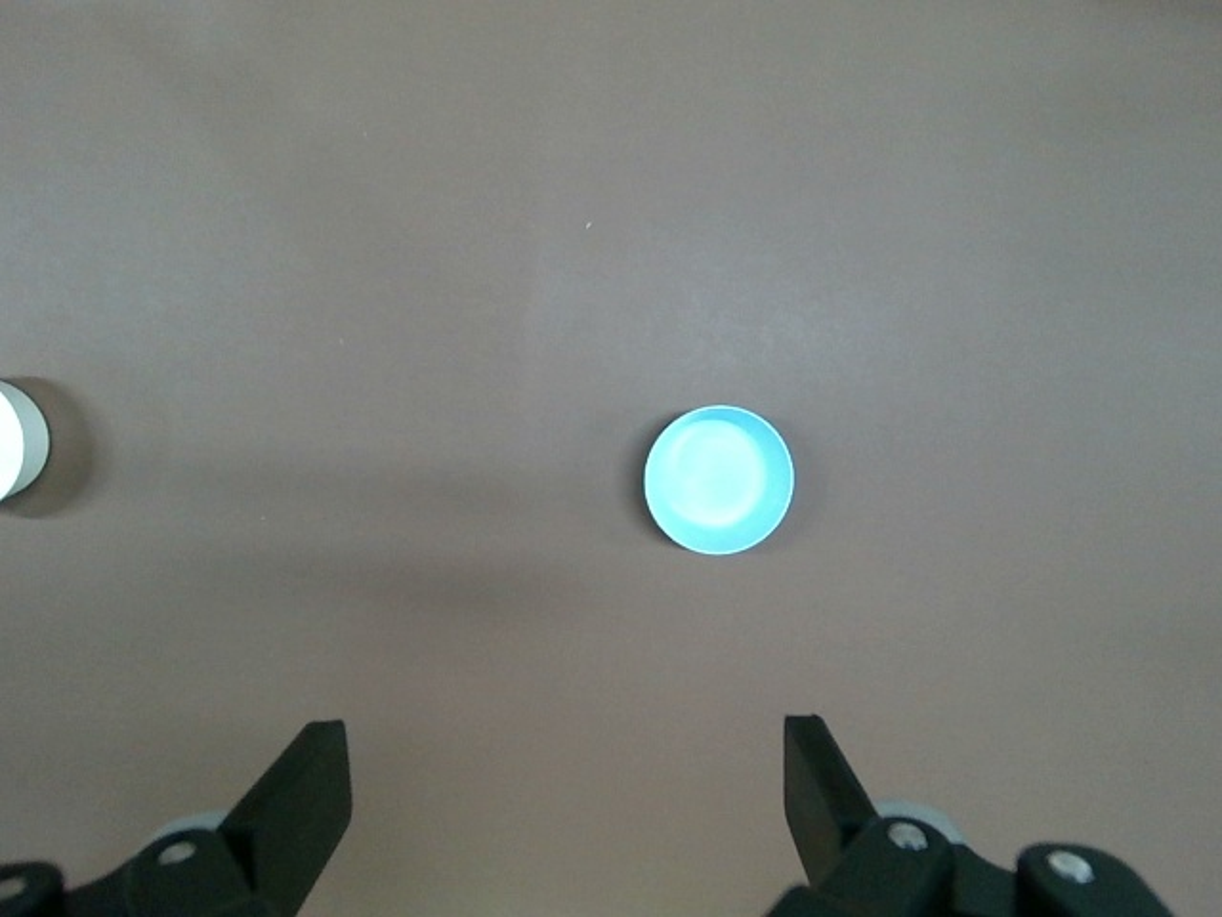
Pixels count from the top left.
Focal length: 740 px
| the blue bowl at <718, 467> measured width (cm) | 12.2 |
